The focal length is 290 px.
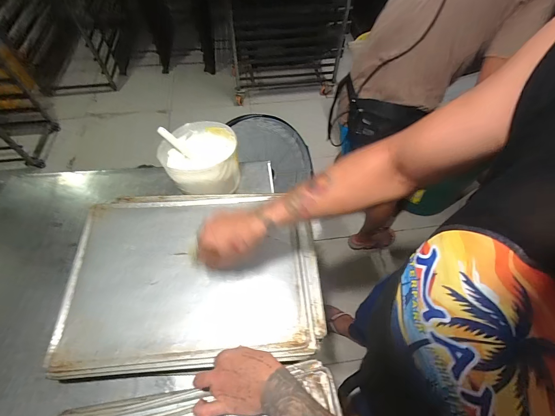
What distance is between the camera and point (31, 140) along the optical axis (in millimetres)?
1874

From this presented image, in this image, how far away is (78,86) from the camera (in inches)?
85.56

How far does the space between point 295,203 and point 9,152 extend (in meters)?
2.005

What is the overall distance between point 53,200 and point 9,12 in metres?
1.950

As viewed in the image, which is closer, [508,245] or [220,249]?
[508,245]

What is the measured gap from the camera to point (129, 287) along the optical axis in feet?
1.831

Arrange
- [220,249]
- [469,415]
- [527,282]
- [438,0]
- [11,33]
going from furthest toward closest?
[11,33] → [438,0] → [220,249] → [469,415] → [527,282]

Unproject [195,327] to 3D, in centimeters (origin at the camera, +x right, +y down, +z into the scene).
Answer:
(-15.2, 22.0, 52.8)

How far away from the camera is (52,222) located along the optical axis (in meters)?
0.696

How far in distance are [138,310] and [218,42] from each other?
229.4 centimetres

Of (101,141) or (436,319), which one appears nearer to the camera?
(436,319)

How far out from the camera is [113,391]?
0.517m

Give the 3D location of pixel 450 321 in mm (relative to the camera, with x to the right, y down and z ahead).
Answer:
(166, 109, 274)

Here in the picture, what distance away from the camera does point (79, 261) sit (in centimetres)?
57.7

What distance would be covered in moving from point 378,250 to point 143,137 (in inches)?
73.06

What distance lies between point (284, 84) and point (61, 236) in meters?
1.785

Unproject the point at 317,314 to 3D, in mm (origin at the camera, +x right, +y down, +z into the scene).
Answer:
(77, 206, 551)

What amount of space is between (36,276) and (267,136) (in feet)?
3.484

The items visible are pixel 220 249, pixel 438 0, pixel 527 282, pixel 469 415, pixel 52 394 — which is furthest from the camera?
pixel 438 0

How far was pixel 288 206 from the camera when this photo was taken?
1.408ft

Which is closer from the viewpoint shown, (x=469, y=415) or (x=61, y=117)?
(x=469, y=415)

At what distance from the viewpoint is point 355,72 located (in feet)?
2.925

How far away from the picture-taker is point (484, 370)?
10.13 inches
